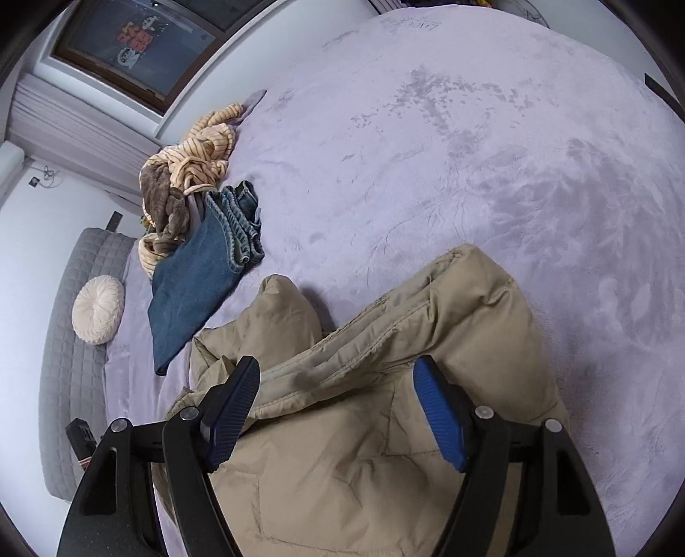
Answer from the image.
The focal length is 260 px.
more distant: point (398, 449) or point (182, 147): Point (182, 147)
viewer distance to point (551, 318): 5.4 inches
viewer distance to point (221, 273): 16.2 inches
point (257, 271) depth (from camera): 15.1 inches
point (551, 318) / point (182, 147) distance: 37.0 inches
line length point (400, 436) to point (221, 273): 14.7 inches
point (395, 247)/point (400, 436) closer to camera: Point (400, 436)
